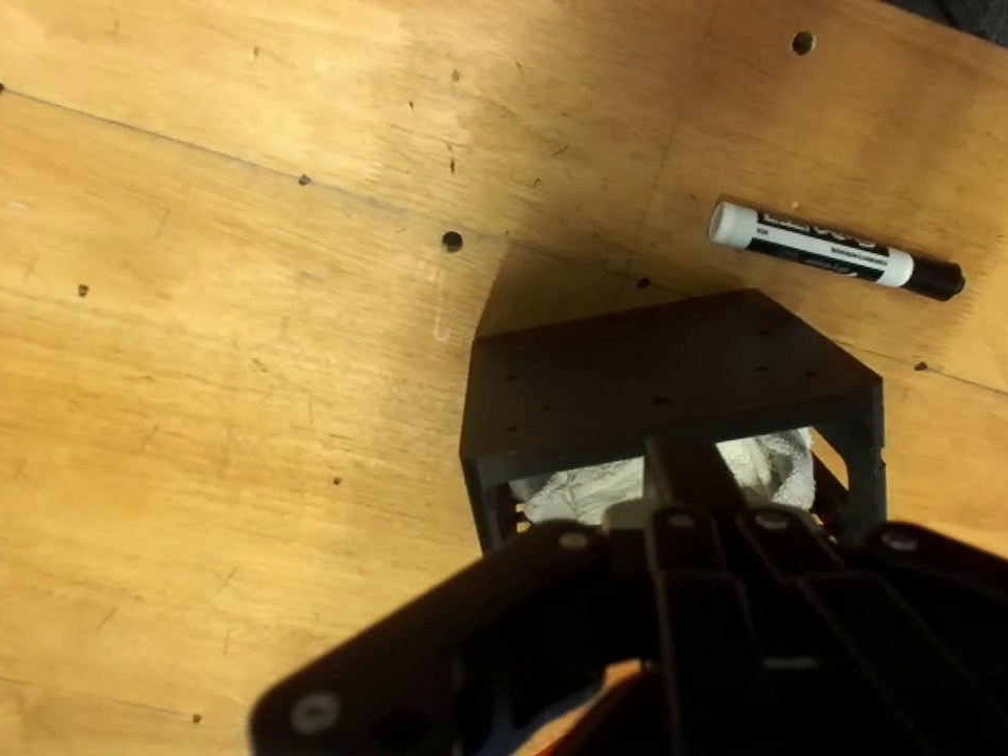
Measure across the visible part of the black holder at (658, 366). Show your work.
True size: about 13.3 cm
Opposite edges: (462, 430), (883, 406)
Apparent size = sqrt((883 - 462)^2 + (430 - 406)^2) = 422 px
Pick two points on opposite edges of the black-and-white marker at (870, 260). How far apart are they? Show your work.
True size: about 12.2 cm
Opposite edges: (711, 220), (964, 284)
Apparent size = sqrt((964 - 711)^2 + (284 - 220)^2) = 261 px
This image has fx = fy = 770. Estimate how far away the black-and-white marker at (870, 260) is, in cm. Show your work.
Depth = focal length * true size / apparent size = 770 * 12.2 / 261 = 36.0 cm
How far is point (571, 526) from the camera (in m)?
0.122
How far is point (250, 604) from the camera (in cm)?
40.7
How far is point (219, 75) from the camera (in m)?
0.322
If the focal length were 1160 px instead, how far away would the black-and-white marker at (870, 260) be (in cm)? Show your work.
Depth = focal length * true size / apparent size = 1160 * 12.2 / 261 = 54.2 cm
